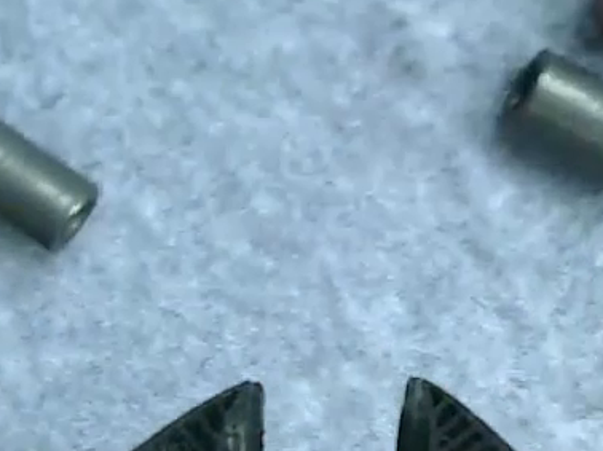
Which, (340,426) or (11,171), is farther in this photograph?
(340,426)

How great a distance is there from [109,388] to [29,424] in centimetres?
2.2

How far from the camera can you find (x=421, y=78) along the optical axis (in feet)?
0.498

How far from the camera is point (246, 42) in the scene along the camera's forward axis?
15.2cm

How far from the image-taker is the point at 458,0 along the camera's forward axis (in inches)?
5.84

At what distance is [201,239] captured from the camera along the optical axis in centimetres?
16.1

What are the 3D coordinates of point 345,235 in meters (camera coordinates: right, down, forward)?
(0.010, 0.002, 0.159)

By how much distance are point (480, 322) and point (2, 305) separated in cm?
11.0

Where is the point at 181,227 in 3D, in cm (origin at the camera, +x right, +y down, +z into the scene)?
(-2.7, 0.0, 16.1)

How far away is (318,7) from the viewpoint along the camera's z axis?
0.150 metres

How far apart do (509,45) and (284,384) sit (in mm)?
90

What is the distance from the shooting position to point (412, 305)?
16.2 cm

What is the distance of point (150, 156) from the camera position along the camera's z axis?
15.8 centimetres

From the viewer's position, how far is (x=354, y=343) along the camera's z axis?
0.165 metres

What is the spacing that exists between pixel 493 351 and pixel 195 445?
0.082m

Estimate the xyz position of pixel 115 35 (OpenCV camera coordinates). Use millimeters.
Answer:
(-38, -39, 153)

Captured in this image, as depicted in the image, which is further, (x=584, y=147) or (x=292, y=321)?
(x=292, y=321)

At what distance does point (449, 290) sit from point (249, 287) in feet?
0.148

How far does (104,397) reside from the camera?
0.171 metres

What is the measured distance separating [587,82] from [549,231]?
34 millimetres
